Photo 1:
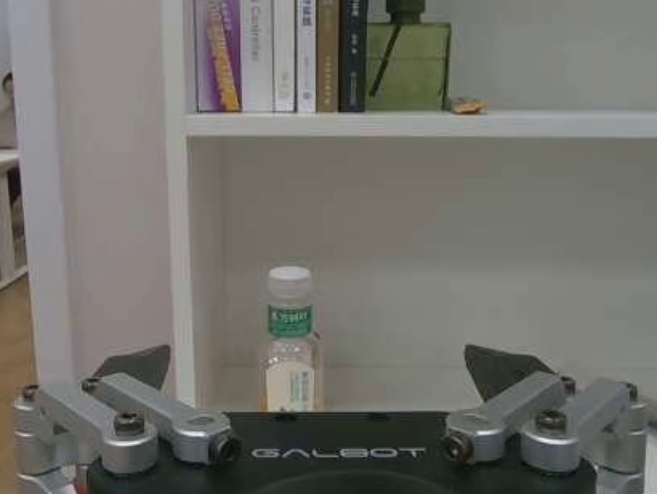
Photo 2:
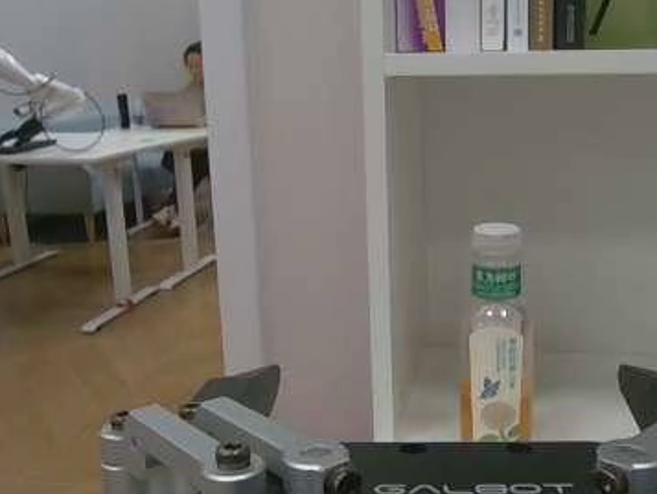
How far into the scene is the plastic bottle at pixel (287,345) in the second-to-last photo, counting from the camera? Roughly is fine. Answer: around 58 cm
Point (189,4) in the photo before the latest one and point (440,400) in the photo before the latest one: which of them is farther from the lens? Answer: point (440,400) in the photo before the latest one
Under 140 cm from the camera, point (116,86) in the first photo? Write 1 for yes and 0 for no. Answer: 1
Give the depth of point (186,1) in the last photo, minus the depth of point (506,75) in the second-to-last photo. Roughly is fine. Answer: 521 cm
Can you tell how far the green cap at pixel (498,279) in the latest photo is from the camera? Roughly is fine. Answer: around 58 cm
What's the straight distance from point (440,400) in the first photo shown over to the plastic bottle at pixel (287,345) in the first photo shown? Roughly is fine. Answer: around 28 cm
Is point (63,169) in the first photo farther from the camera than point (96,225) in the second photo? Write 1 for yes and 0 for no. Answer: 0
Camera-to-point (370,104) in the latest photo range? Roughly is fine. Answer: around 59 cm
